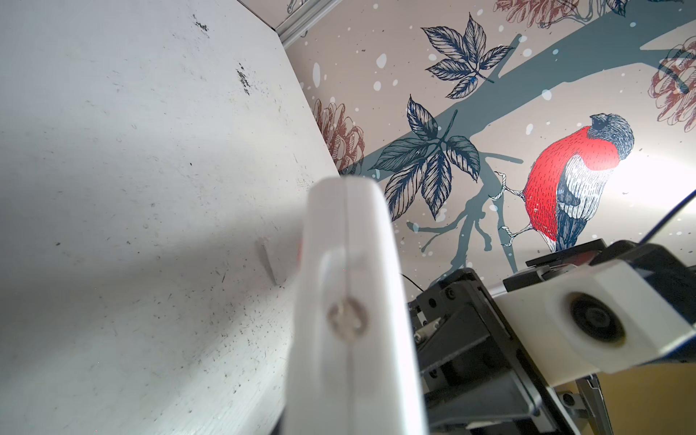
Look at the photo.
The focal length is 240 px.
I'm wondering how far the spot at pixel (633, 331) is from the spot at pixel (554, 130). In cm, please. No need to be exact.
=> The distance is about 67 centimeters.
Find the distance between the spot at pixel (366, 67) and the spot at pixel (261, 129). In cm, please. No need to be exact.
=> Around 42 centimeters, point to point.
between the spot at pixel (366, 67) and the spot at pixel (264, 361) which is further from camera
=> I'd go with the spot at pixel (366, 67).
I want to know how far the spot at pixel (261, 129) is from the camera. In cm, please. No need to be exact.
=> The spot at pixel (261, 129) sits about 45 centimeters away.
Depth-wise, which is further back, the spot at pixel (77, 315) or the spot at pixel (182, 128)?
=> The more distant is the spot at pixel (182, 128).
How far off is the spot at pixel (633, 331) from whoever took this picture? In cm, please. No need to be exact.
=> Roughly 9 centimeters.
